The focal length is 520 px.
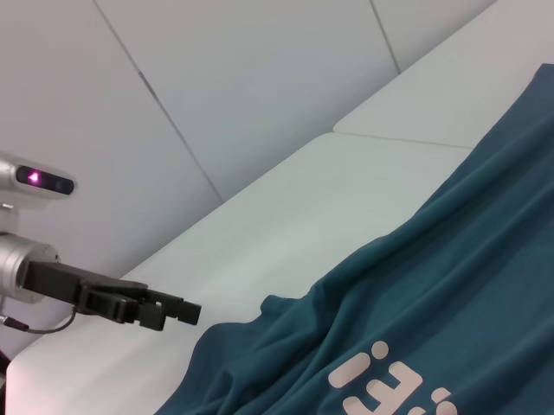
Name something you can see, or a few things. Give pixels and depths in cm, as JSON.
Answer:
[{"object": "shirt", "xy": [450, 286], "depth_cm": 42.4}]

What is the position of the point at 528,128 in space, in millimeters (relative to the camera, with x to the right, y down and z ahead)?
(244, -81, 525)

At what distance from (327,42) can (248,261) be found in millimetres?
435

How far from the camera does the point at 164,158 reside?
2.754 feet

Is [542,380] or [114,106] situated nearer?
[542,380]

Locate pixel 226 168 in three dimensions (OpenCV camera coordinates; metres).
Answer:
(-0.093, -0.070, 0.881)

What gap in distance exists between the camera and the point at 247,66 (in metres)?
0.84

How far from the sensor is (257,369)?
0.45 meters

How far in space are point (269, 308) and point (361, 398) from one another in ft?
0.53

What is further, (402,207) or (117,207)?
(117,207)

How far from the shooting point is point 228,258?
0.67m

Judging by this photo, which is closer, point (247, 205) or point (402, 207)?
point (402, 207)

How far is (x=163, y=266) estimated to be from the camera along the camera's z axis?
2.439 feet

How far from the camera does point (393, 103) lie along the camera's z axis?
2.701ft

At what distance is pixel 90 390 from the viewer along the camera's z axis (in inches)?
22.55

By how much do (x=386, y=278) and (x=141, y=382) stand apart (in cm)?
26.9

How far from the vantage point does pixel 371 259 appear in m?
0.48

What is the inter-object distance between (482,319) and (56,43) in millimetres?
653
